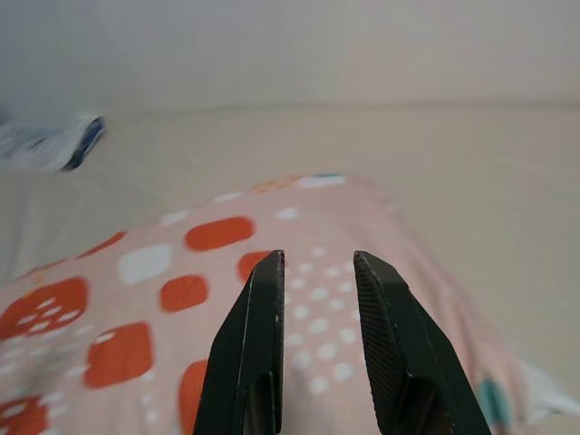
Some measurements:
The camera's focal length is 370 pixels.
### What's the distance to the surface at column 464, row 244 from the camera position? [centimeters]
53.9 cm.

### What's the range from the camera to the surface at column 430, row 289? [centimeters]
32.3 cm.

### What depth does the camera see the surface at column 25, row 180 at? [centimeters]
82.3 cm.

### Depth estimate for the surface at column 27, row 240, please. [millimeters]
676 mm.

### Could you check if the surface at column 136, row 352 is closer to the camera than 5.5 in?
No.

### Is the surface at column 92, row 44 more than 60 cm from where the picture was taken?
Yes.

